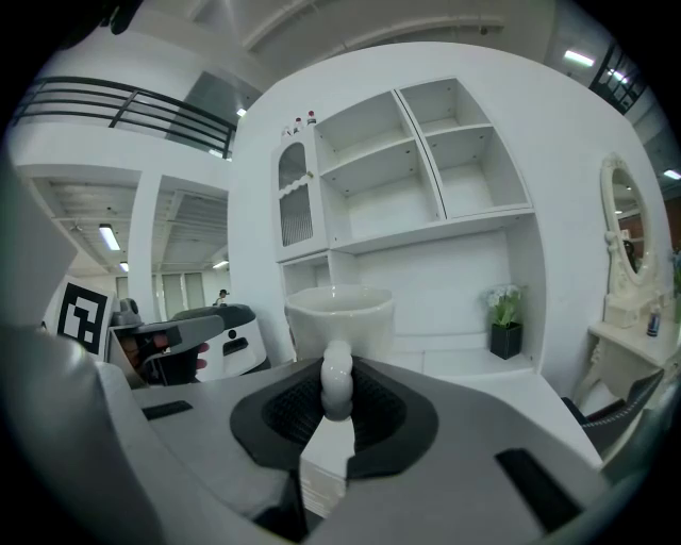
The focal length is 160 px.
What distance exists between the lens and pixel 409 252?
2.281ft

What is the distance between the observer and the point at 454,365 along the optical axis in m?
0.476

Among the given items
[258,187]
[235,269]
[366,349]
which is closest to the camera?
[366,349]

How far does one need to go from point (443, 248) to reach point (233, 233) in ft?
5.979

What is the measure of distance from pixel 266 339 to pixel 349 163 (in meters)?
1.355

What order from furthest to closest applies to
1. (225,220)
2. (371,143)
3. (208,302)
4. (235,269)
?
1. (208,302)
2. (225,220)
3. (235,269)
4. (371,143)

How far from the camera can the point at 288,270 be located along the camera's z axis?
765 mm

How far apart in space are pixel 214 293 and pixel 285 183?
6.497 metres

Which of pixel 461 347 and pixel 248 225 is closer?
pixel 461 347

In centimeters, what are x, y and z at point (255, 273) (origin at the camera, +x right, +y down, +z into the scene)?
(-71.8, -2.1, 126.9)

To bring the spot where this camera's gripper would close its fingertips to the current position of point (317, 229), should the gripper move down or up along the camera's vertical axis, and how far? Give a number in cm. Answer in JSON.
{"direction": "up", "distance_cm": 23.2}

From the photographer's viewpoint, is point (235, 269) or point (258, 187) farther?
point (235, 269)

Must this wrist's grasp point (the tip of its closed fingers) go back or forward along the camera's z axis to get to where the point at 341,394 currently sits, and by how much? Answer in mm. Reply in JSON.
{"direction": "back", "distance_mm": 22}

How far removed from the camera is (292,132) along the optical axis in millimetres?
751

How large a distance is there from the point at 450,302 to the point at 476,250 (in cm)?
24.8

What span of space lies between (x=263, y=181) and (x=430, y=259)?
1.425m

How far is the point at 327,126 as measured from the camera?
0.634m

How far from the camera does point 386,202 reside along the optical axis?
728 mm

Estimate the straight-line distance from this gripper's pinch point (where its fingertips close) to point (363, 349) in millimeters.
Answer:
25

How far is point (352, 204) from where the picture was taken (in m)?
0.811

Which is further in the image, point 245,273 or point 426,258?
point 245,273

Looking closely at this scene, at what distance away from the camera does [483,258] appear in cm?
54.2

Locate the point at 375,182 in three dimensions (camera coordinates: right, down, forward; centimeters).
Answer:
(16.5, -44.8, 70.4)

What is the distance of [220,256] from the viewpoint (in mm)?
4265

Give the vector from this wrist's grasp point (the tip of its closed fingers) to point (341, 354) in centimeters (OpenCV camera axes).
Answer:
(0.7, -0.1, -0.7)

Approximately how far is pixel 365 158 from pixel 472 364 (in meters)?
0.863

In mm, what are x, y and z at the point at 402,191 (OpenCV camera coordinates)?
(294, -402, 687)
